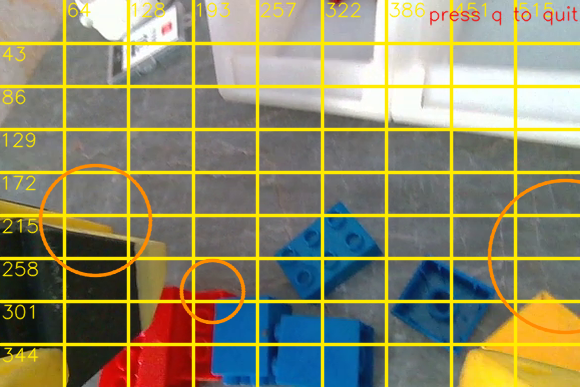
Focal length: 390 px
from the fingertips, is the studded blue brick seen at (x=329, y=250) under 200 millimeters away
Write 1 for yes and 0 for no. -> 1
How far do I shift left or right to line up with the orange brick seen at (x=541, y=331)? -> The lateral offset of the orange brick seen at (x=541, y=331) from the gripper fingertips is 102 millimeters to the right.
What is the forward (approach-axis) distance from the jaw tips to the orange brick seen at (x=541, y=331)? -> The forward offset of the orange brick seen at (x=541, y=331) from the gripper's fingertips along the tool axis is 42 millimeters.
